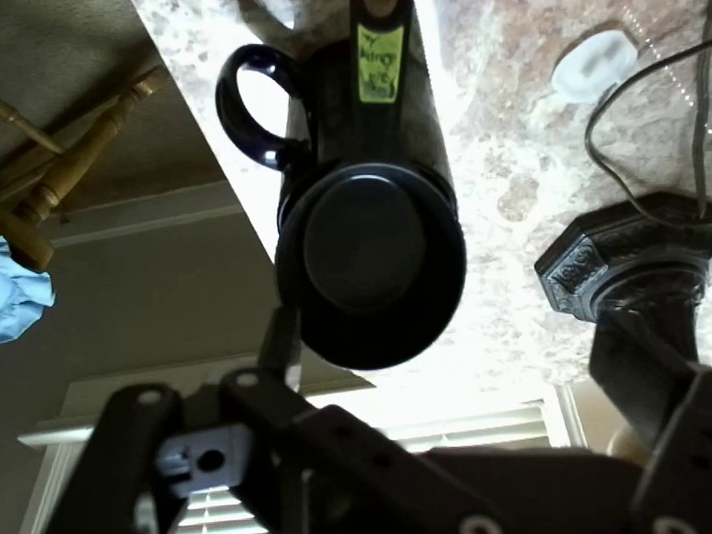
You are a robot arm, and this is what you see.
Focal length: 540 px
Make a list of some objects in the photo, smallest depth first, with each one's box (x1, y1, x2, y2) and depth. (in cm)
- yellow object: [357, 25, 404, 104], 20.0 cm
- black mug: [216, 0, 466, 370], 22.0 cm
- white plastic disc: [551, 30, 638, 103], 28.5 cm
- white window blind: [176, 402, 550, 534], 70.9 cm

